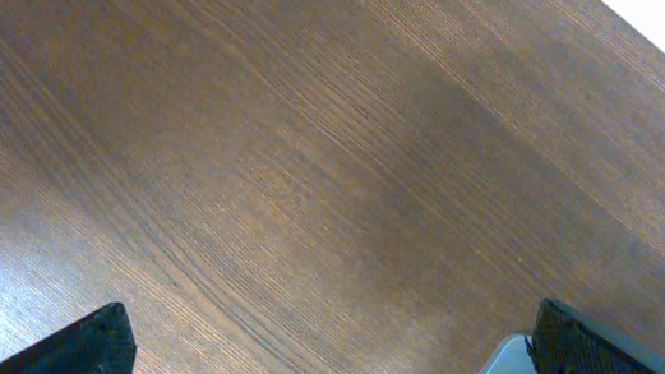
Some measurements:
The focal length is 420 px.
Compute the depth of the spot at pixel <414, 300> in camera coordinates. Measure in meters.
Close to 0.338 m.

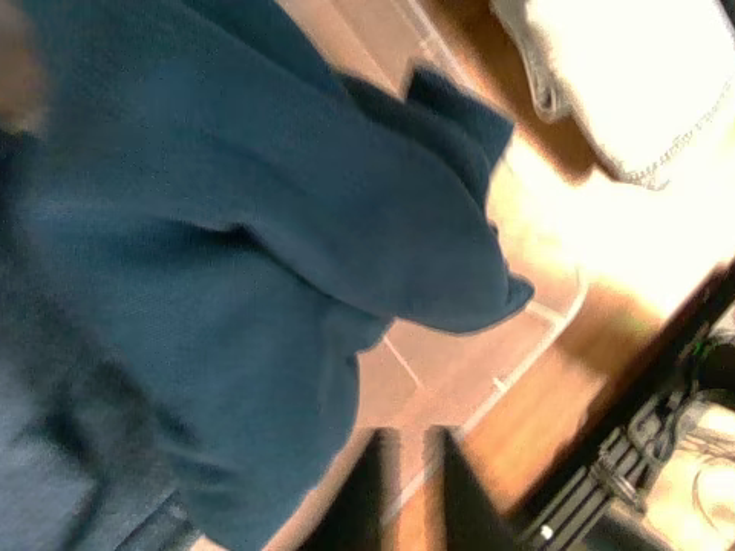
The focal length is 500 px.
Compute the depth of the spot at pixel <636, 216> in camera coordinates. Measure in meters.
Close to 0.399 m.

